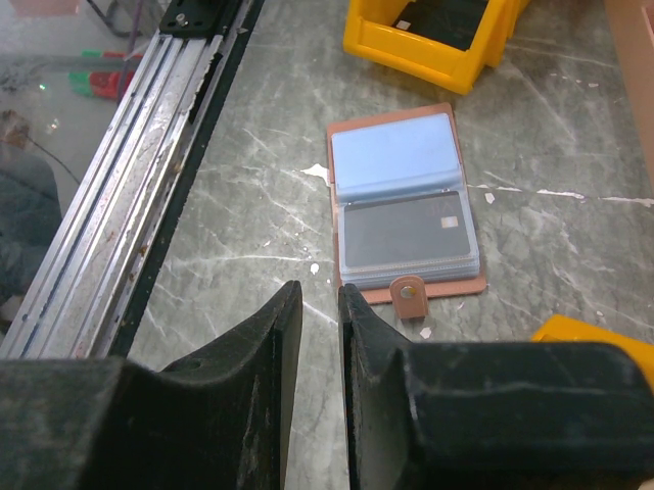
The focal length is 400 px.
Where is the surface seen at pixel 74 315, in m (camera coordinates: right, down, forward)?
(-0.222, 0.063, 0.338)

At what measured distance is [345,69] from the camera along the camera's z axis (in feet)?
1.238

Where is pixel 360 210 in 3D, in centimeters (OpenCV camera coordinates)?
(1.9, -2.4, 30.4)

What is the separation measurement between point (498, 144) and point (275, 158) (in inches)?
7.32

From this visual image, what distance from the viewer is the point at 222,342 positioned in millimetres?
91

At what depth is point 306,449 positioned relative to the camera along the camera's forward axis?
10.31 inches

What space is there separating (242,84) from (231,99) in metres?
0.020

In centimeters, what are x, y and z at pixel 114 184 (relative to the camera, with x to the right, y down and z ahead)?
(-21.1, -5.6, 38.4)

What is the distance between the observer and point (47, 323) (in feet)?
1.118

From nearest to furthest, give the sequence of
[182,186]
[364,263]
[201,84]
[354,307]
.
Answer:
[354,307] < [364,263] < [182,186] < [201,84]

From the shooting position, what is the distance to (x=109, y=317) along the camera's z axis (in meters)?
0.337

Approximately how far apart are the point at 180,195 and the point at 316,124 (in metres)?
0.140

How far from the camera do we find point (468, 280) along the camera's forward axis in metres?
0.276

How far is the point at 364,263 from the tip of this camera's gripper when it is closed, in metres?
0.135

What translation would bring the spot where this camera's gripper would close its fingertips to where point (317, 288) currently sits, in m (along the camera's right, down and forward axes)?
(-0.010, 0.018, 0.153)

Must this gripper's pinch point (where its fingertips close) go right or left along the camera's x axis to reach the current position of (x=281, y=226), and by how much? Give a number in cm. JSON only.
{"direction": "left", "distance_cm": 4.0}

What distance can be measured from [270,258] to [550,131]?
0.789 ft

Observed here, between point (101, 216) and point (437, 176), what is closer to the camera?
point (437, 176)

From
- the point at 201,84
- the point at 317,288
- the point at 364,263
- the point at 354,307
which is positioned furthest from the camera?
the point at 201,84

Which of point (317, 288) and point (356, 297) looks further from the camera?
point (317, 288)

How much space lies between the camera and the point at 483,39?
0.283 meters

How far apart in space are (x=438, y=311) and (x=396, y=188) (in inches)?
3.79

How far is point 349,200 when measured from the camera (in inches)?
12.42

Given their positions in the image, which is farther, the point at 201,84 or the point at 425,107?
the point at 201,84

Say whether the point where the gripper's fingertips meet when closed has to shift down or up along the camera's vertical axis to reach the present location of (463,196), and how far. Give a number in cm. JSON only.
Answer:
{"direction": "up", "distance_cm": 5.0}

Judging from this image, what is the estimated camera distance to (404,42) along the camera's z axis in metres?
0.318
